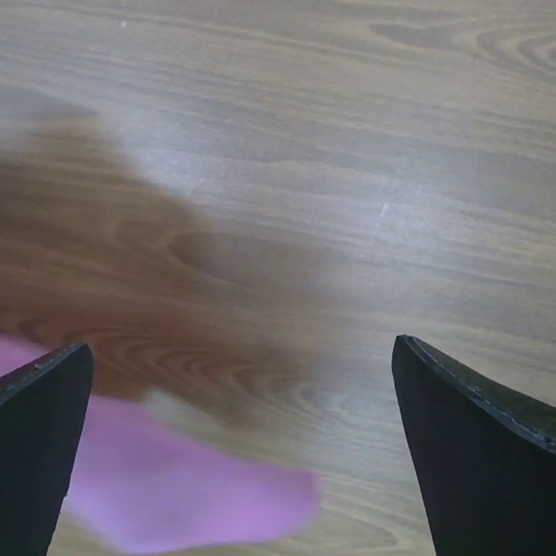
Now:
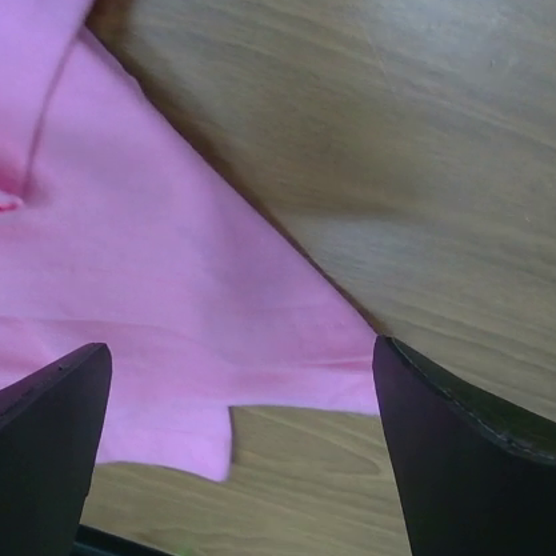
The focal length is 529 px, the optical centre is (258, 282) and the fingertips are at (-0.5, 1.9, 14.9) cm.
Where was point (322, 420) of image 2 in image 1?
[340, 495]
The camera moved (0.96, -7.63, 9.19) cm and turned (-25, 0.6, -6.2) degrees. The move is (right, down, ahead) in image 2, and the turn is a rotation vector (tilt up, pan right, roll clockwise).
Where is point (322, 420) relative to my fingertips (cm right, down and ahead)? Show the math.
Same point in image 1: (340, 495)
Lens distortion: small
Corrected for the turn = (340, 495) rotated by (25, -0.6, 6.2) degrees = (319, 261)
Disparity in y = 261 - 420 = -159 px
Pixels from centre = 261 - 282 = -21 px
Depth = (focal length * move down - pixels from centre * move ahead) / disparity = (529 * (-7.63) - (-21) * 9.19) / (-159) = (-4036.27 - (-192.99)) / (-159) = -3843.28 / (-159) = 24.2 cm
Right of the camera = (x - centre x) * depth / focal length = (322 - 258) * 24.2 / 529 = 2.9 cm
Down from the camera = (y - centre y) * depth / focal length = (420 - 282) * 24.2 / 529 = 6.3 cm
From the fingertips = (right, down, depth) - fingertips = (2.9, 6.3, 24.2) - (-0.5, 1.9, 14.9) = (3.4, 4.4, 9.3) cm
Is that point where the fingertips would close? no
